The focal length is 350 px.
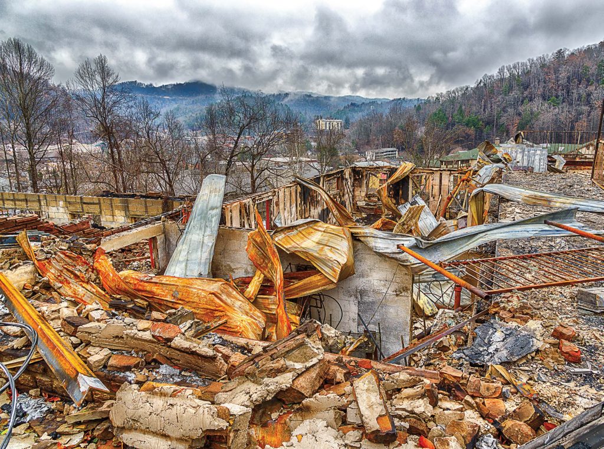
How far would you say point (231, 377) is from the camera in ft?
11.0

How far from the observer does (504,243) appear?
5.83m

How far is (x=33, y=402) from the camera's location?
321cm

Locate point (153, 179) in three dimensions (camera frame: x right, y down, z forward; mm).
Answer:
(-10400, -3171, 24406)

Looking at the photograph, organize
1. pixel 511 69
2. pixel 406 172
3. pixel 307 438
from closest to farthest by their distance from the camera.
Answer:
pixel 307 438 → pixel 406 172 → pixel 511 69

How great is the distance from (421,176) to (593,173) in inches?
256

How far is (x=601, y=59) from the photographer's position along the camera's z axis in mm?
61219

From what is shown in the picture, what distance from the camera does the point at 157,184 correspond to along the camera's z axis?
2725 centimetres

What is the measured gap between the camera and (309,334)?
381cm

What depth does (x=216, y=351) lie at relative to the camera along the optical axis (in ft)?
12.0

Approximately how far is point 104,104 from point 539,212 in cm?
2225

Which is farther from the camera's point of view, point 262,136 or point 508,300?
point 262,136

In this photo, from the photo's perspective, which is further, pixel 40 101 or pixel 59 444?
pixel 40 101

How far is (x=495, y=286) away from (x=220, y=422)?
3446 millimetres

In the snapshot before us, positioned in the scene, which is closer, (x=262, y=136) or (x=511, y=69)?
(x=262, y=136)

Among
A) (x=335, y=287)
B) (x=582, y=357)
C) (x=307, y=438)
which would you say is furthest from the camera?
(x=335, y=287)

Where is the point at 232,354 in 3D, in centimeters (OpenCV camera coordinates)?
(-74, 137, 369)

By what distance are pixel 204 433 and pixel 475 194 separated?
24.5 feet

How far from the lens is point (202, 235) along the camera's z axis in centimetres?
692

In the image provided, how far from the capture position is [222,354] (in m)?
3.63

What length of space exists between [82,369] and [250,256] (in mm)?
3214

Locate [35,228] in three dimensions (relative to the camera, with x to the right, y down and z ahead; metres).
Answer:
(-6.67, 0.10, 8.76)

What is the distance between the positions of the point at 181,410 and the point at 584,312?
413 cm
